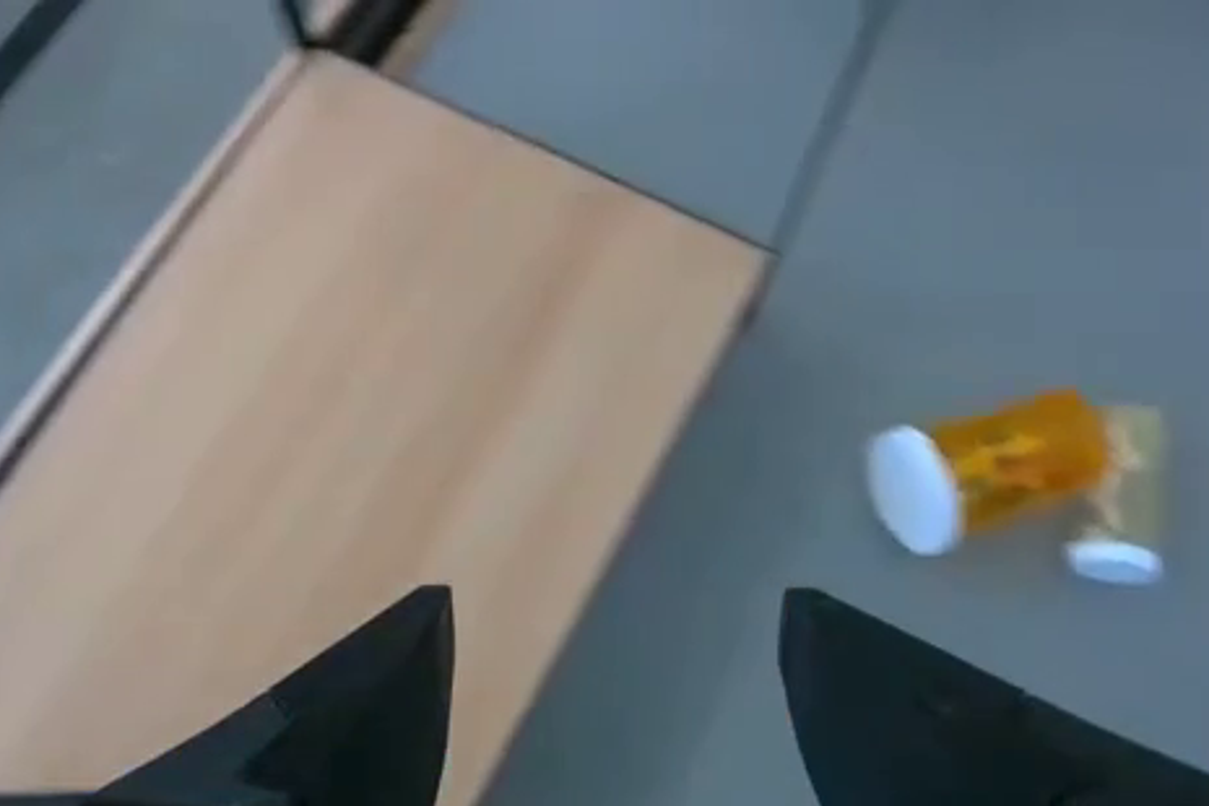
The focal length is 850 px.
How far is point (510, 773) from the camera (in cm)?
30.1
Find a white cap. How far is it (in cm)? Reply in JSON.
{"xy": [913, 497], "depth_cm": 28.9}
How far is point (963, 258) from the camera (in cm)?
34.0
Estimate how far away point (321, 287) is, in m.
0.30
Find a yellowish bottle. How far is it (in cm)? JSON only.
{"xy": [965, 471], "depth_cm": 28.2}
